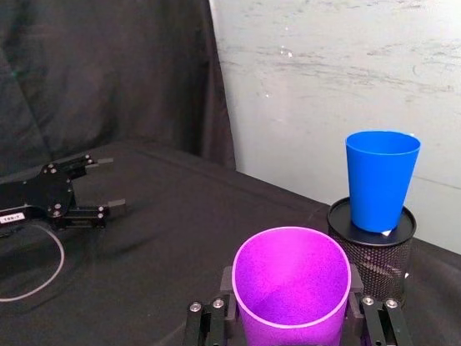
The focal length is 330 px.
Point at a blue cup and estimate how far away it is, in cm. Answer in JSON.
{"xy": [380, 157], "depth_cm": 26.2}
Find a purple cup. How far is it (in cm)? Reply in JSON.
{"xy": [292, 271], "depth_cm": 17.0}
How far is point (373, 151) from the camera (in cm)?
31.9
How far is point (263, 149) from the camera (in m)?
1.002
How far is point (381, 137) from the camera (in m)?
0.316
